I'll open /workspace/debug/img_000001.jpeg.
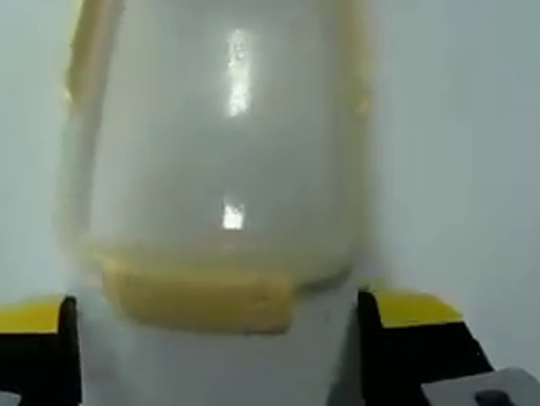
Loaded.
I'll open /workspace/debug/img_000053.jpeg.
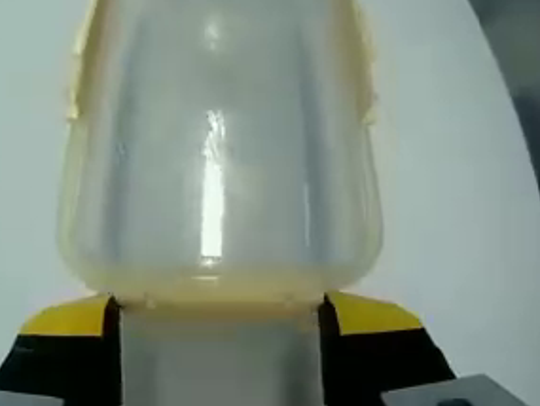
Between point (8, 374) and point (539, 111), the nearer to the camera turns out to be point (8, 374).
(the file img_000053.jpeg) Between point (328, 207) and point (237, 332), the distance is 76 millimetres.
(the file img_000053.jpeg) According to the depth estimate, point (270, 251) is 194 millimetres from the camera.
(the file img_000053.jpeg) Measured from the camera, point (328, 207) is 204 millimetres away.
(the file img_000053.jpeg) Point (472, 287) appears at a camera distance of 205 millimetres.
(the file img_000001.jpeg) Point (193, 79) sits 150 millimetres from the camera.
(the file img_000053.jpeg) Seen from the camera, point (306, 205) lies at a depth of 204 millimetres.
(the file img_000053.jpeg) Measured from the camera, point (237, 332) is 183 millimetres away.
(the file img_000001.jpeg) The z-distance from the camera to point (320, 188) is 148 millimetres.
